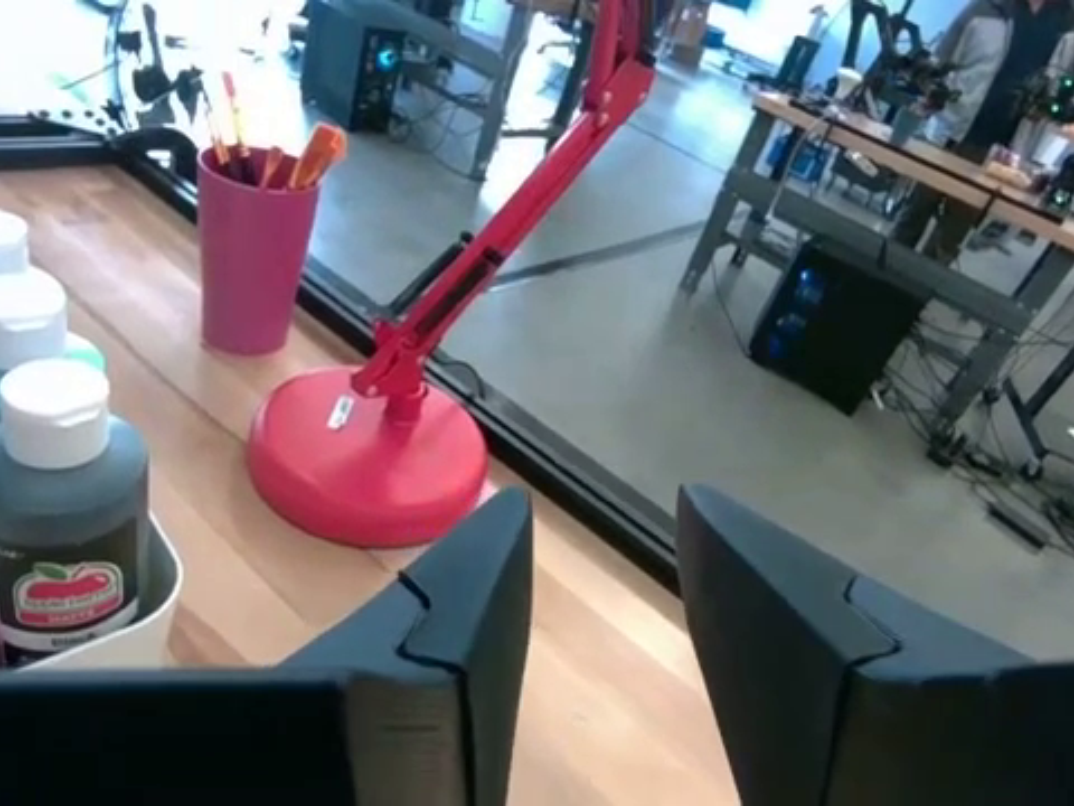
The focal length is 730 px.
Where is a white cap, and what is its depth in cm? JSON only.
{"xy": [54, 390], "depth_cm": 20.9}
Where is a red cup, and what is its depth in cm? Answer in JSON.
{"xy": [253, 222], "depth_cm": 46.3}
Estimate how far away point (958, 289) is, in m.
2.473
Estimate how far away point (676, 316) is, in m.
2.861
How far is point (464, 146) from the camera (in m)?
3.498
